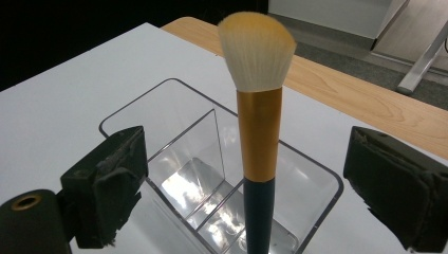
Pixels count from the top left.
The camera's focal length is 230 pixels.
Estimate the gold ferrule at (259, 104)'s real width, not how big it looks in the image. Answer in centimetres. Something like 1.8 centimetres.
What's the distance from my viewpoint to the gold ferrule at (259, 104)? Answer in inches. It's roughly 4.0 inches from the lens.
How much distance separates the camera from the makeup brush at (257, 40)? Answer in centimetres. Roughly 8.7 centimetres.
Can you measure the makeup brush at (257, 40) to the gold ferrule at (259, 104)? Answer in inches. Estimated: 1.0 inches.
